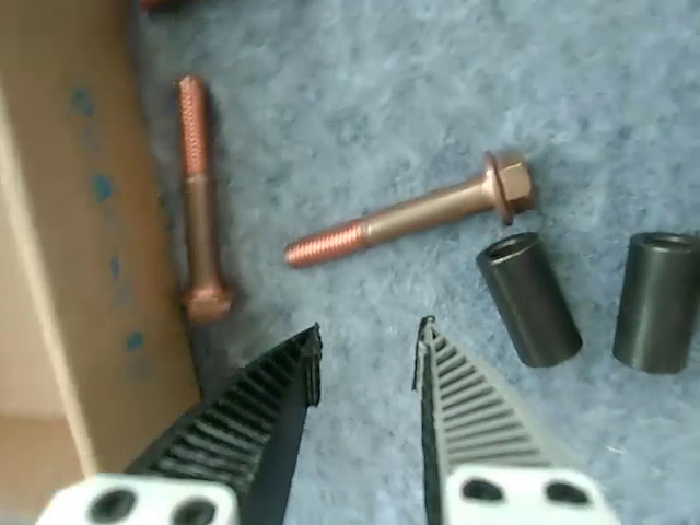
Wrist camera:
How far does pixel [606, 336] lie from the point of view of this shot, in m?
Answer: 0.15 m
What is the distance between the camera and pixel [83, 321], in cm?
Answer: 13 cm
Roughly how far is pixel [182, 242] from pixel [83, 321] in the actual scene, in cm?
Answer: 5 cm
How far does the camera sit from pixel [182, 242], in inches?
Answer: 7 in
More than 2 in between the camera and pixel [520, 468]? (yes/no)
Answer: Yes
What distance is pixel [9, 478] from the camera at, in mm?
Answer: 169 mm
